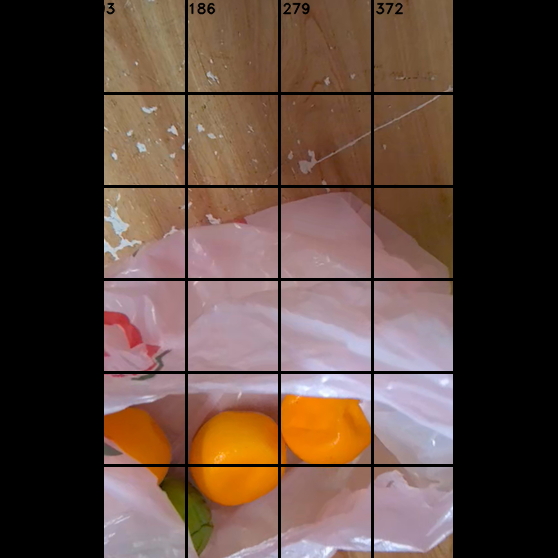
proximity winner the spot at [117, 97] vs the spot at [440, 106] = the spot at [117, 97]
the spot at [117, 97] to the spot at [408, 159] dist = 0.20 m
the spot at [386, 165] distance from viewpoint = 0.35 m
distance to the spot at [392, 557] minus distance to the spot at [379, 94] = 0.17 m
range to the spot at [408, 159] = 0.35 m
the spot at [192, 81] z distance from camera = 0.29 m
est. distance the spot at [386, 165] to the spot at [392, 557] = 0.45 m
